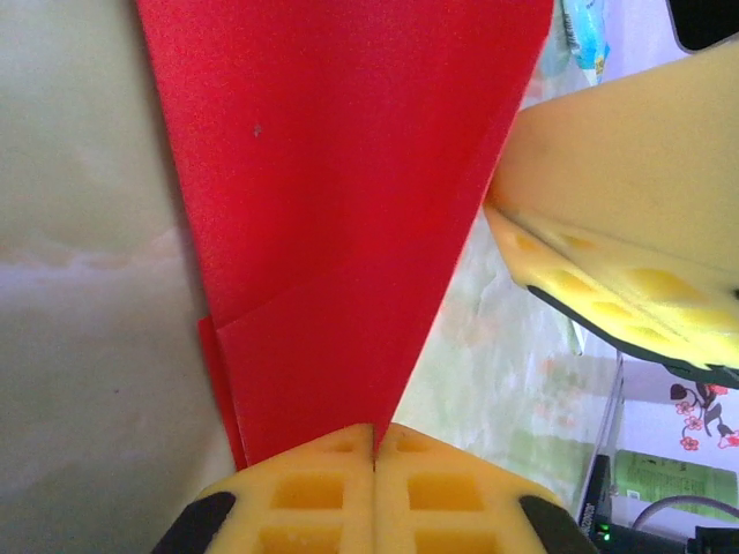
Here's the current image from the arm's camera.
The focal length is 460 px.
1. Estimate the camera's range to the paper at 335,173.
~8.1 cm
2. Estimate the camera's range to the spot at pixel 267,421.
~8.1 cm
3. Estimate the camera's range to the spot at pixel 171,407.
~6.9 cm
